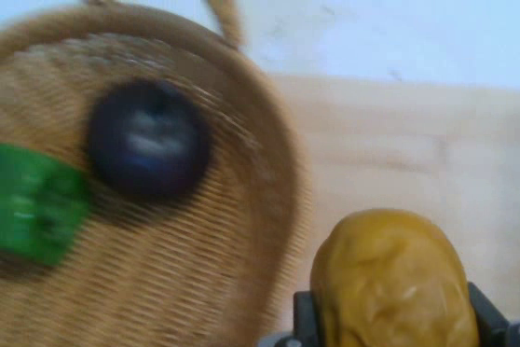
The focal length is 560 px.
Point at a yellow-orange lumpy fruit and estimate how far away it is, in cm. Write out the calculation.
Position in the image: (393, 302)
Opposite edges: (322, 330), (468, 295)
Apparent span = sqrt((468 - 322)^2 + (330 - 295)^2) = 150 px
Physical span: about 4.2 cm
Depth = focal length * physical span / apparent span = 560 * 4.2 / 150 = 15.7 cm
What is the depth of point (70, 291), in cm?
37.1
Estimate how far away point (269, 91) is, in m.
0.340
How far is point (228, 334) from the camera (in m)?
0.351
